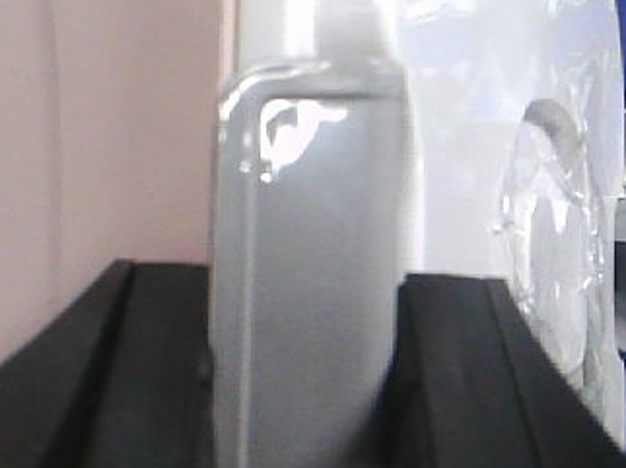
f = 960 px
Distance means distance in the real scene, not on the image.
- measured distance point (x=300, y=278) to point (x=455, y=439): 0.02 metres
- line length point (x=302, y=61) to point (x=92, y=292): 0.03 metres
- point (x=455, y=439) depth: 0.08 metres
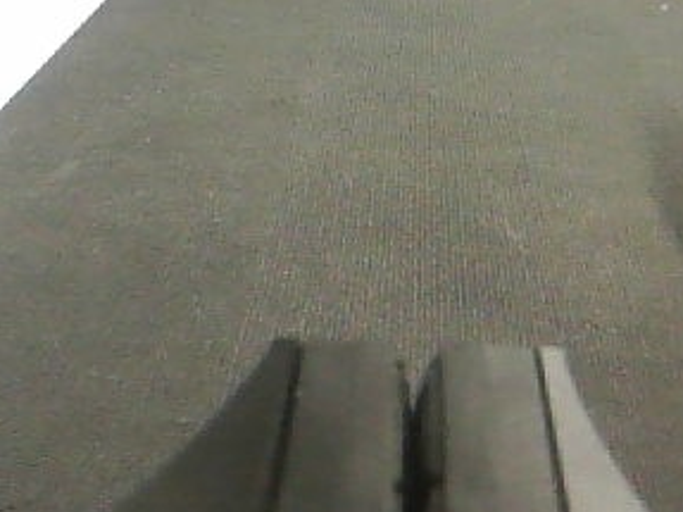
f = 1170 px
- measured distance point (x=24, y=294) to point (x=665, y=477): 0.21 metres
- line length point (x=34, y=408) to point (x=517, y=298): 0.17 metres
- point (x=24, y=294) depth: 0.40 metres
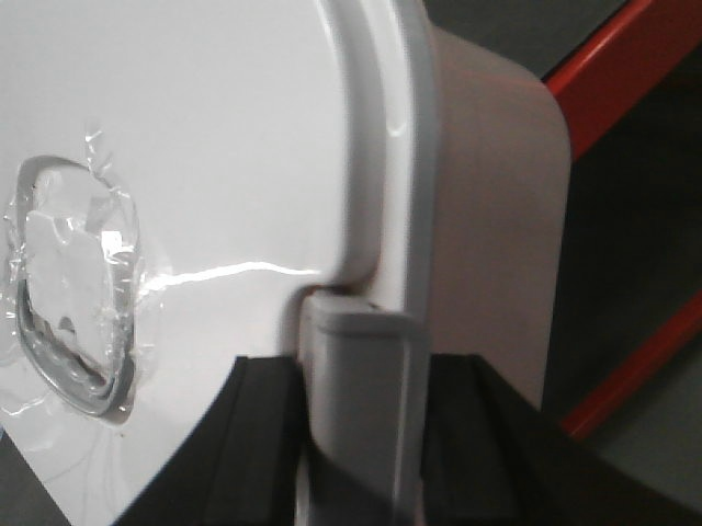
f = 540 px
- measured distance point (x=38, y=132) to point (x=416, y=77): 0.14 metres
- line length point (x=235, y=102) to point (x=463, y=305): 0.06 metres
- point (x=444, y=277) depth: 0.10 metres
